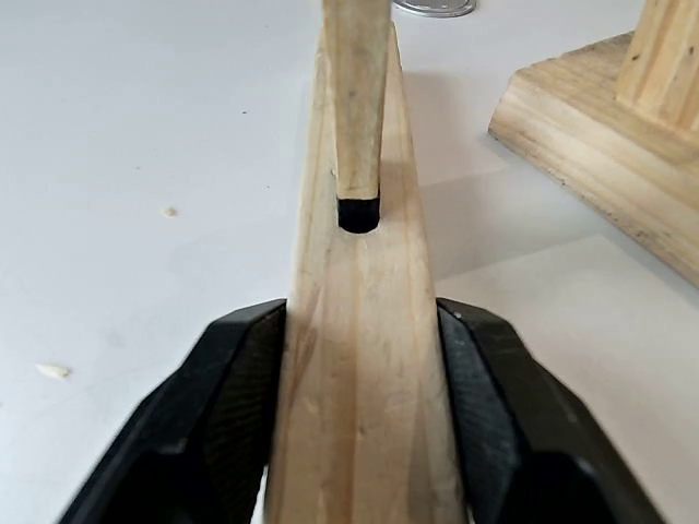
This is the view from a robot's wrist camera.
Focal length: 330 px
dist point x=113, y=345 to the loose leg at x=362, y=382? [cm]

7.4 cm or so.

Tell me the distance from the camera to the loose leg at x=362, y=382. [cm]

Roughly 7.4 cm from the viewpoint.

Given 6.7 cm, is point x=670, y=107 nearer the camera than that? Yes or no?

no

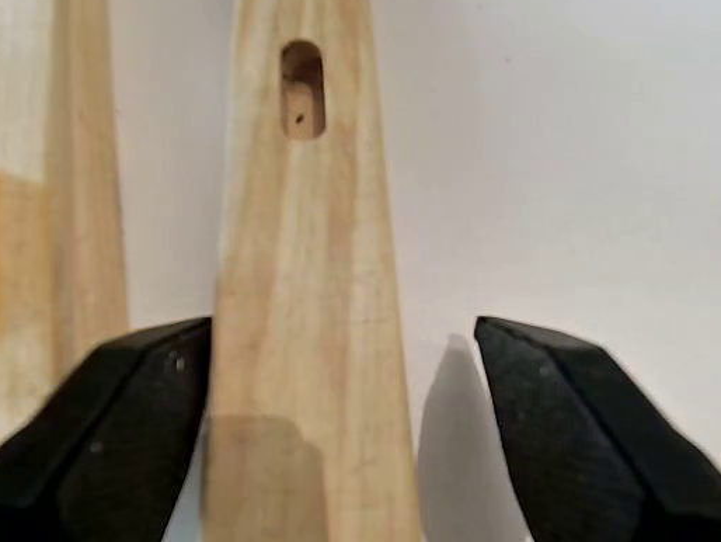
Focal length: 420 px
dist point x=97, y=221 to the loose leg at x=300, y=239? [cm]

5.8 cm or so.

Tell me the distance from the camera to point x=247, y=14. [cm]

Roughly 11.2 cm from the viewpoint.

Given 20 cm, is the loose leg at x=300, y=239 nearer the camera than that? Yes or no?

yes

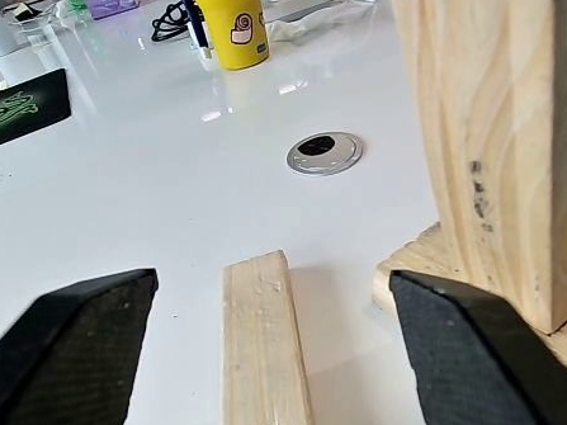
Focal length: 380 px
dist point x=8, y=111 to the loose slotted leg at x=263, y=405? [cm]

63.8 cm or so.

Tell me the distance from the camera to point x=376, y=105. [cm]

Roughly 35.1 cm from the viewpoint.

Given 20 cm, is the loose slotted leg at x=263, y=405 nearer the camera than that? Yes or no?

yes

